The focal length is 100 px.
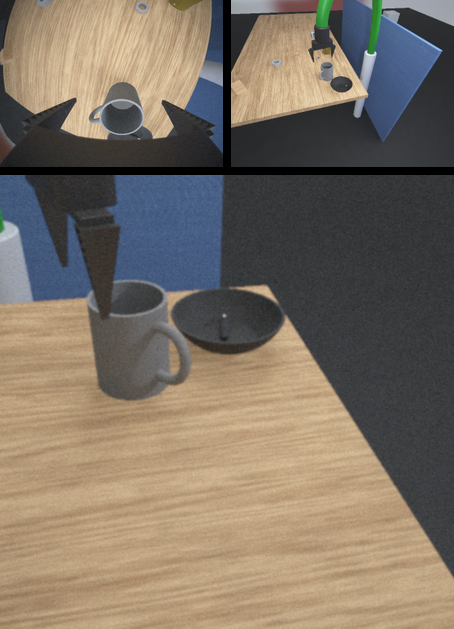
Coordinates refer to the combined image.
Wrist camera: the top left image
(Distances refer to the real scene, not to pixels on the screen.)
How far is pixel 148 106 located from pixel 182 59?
13.9 centimetres

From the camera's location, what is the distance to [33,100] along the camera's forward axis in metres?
0.270

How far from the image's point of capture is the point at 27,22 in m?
0.198

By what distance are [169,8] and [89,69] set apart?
0.779ft

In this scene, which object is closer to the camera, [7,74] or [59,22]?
[59,22]

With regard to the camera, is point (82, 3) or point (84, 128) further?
point (84, 128)

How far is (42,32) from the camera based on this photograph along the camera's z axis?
0.204 meters

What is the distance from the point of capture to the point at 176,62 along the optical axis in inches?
7.39

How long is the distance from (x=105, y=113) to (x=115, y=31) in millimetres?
164

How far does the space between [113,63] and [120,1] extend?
144 millimetres

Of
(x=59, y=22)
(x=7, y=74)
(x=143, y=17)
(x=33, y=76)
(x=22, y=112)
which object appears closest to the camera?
(x=143, y=17)

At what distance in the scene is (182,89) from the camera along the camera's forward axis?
0.664ft

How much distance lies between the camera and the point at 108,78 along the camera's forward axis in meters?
0.218

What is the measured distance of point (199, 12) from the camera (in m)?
0.137

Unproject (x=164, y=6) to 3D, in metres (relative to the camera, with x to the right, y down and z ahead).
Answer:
(0.116, -0.173, 0.155)

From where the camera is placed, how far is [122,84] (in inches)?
7.91

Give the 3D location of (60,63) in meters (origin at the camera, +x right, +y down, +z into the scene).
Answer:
(-0.127, -0.048, 0.222)

